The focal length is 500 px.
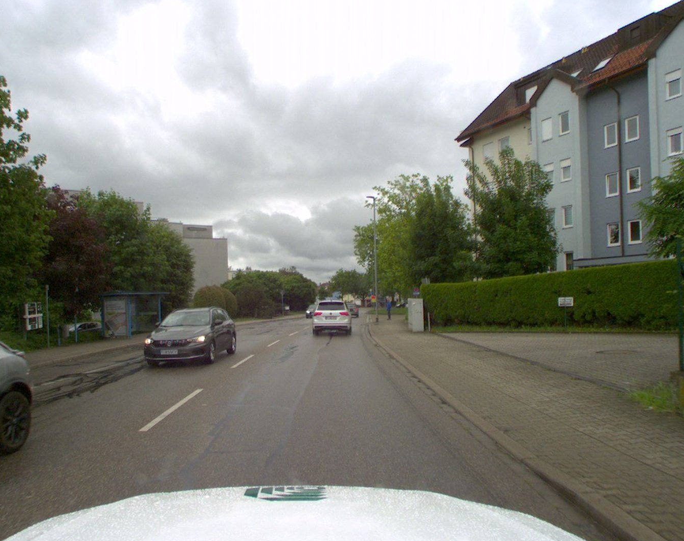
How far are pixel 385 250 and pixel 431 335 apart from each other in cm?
4298

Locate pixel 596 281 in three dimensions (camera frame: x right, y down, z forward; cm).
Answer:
(812, 42, 1735)

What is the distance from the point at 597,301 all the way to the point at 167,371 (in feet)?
45.0

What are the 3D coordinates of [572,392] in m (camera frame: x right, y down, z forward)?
(3.28, 1.76, 7.59)

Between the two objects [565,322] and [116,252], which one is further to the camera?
[116,252]

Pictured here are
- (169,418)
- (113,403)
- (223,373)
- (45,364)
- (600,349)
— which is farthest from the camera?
(600,349)

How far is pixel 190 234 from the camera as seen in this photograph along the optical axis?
69.6m

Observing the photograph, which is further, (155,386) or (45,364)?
(155,386)

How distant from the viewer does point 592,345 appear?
13265 mm

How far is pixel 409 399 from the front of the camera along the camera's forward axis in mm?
7733

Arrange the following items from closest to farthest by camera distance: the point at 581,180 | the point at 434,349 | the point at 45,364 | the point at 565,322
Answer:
the point at 45,364, the point at 434,349, the point at 565,322, the point at 581,180

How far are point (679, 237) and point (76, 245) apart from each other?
21580mm

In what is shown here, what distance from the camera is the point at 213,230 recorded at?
71890mm

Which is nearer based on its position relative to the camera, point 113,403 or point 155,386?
point 113,403

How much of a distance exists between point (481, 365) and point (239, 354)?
7.09 m

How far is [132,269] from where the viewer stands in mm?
25366

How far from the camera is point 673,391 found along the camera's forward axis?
633cm

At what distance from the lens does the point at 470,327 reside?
2098cm

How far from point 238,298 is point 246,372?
40.2m

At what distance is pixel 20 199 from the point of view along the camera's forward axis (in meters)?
13.4

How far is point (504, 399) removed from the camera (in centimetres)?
760

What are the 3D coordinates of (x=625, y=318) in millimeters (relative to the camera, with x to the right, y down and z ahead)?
(8747, 1526, 16771)

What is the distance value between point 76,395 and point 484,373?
25.1 feet
